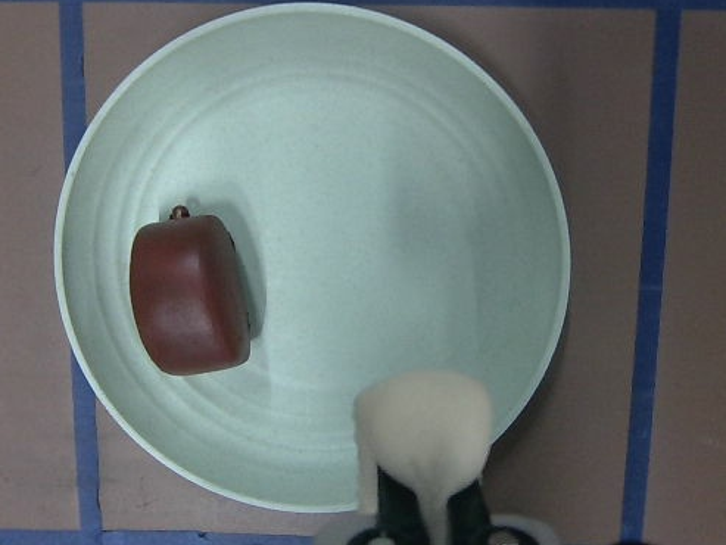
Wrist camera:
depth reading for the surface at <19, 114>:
28cm
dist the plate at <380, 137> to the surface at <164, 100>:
9cm
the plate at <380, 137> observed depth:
27cm
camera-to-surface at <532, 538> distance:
12cm
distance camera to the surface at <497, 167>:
27cm
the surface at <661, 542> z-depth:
30cm
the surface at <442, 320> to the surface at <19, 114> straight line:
20cm
